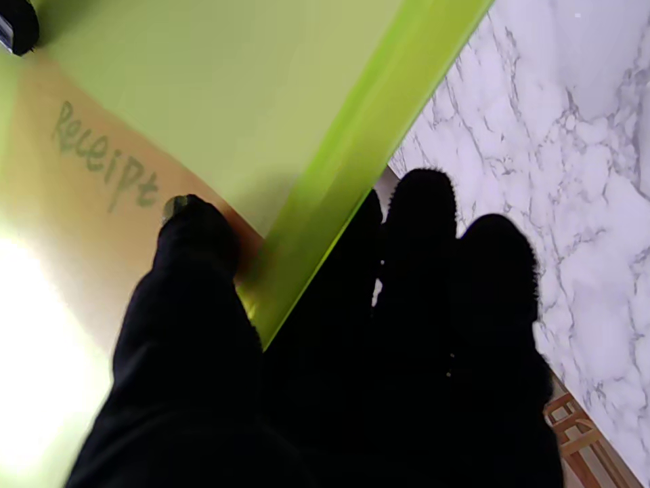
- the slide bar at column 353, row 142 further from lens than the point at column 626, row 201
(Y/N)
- N
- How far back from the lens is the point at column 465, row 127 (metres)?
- 0.380 metres
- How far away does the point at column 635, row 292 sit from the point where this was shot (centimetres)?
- 25.5 centimetres
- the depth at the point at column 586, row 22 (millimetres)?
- 214 millimetres
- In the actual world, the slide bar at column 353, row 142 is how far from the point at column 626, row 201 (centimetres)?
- 22.4 centimetres
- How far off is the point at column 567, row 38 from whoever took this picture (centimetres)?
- 23.0 centimetres
